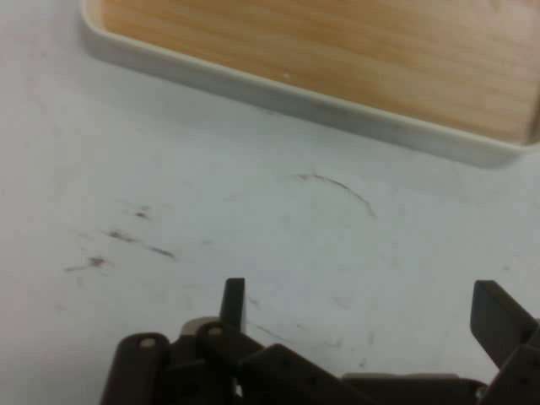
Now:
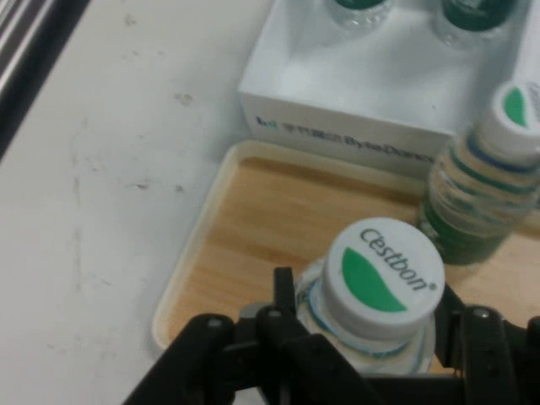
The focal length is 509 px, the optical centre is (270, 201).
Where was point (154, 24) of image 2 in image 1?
out of view
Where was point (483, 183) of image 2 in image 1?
out of view
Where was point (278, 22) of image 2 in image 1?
out of view
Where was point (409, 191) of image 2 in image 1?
out of view
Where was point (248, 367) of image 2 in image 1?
moved
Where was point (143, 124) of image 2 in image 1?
out of view
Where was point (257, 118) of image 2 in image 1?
out of view
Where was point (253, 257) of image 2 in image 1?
out of view
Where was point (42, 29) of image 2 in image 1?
out of view
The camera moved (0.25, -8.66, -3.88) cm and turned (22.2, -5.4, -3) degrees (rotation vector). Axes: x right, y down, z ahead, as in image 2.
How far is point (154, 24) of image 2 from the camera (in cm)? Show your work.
In image 1: out of view, so can't triangulate
Depth by eye ≈ 54.5 cm
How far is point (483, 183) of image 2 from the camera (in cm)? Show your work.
In image 1: out of view, so can't triangulate
Depth by eye ≈ 27.7 cm
